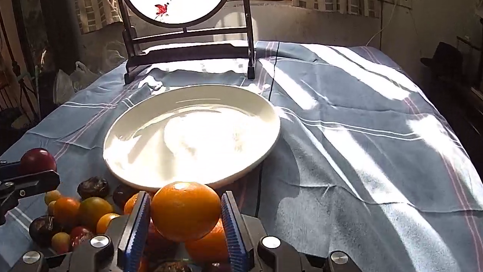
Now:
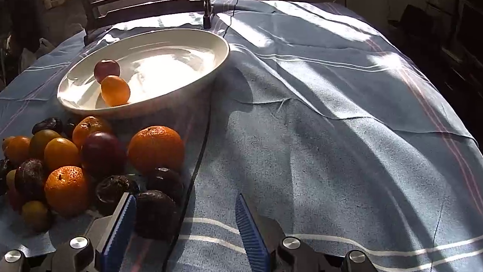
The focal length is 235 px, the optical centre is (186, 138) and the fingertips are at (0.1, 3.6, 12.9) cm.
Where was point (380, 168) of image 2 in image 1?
[404, 256]
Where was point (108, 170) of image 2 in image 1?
[162, 252]
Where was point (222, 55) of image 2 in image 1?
[273, 131]
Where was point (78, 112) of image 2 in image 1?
[129, 184]
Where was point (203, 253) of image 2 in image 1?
out of view
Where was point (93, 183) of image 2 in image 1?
[150, 269]
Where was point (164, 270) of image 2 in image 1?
out of view
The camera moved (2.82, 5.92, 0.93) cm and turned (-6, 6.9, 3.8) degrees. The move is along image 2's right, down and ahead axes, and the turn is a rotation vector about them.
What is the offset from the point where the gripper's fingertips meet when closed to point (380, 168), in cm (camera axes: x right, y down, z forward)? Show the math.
In image 1: (404, 256)
Lens distortion: too large to triangulate
Estimated depth ≈ 15.4 cm
Right of the camera ≈ 17.2 cm
Down from the camera ≈ 2.6 cm
From the fingertips = (right, down, depth) - fingertips = (17.2, 2.6, 15.4) - (0.1, 3.6, 12.9) = (17.1, -1.0, 2.5) cm
Between the fingers? no
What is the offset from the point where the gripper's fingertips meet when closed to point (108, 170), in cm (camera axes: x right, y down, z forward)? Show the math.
In image 1: (162, 252)
Lens distortion: too large to triangulate
Estimated depth ≈ 19.0 cm
Right of the camera ≈ -6.6 cm
Down from the camera ≈ 2.6 cm
From the fingertips = (right, down, depth) - fingertips = (-6.6, 2.6, 19.0) - (0.1, 3.6, 12.9) = (-6.7, -1.0, 6.1) cm
Between the fingers? no
